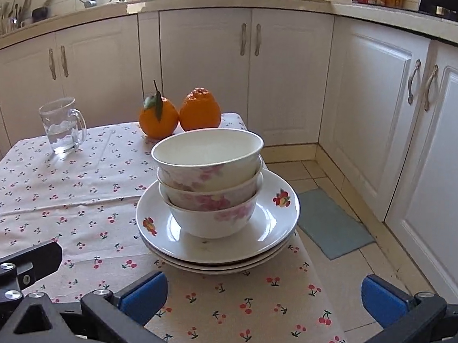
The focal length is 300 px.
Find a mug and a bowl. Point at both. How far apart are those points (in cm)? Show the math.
Mug: at (63, 122), depth ≈ 45.7 cm
Bowl: at (231, 147), depth ≈ 31.7 cm
Difference across the image ≈ 35.5 cm
Depth difference = 45.7 − 31.7 = 14.0 cm
Distance = √(difference across the image² + depth difference²) = √(35.5² + 14.0²) = 38.2 cm
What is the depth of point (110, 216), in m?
0.365
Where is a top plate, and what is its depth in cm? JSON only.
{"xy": [274, 218], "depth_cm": 33.9}
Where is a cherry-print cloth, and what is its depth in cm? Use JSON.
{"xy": [78, 200], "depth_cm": 38.6}
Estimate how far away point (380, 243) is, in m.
1.098
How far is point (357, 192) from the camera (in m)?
1.220
